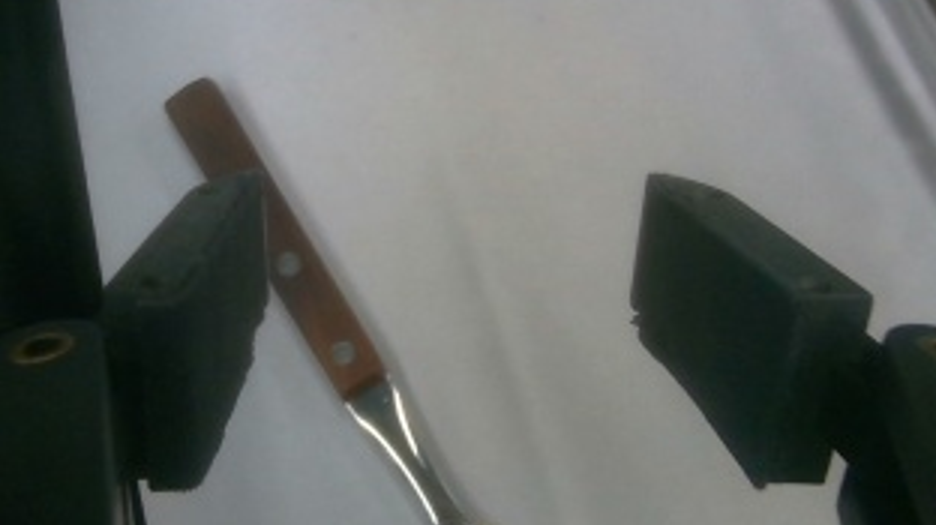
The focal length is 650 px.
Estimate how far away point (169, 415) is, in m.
0.07
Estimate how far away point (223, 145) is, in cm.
18.5
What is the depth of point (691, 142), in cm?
18.1
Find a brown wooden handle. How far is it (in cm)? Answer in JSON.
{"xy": [199, 112], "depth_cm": 18.6}
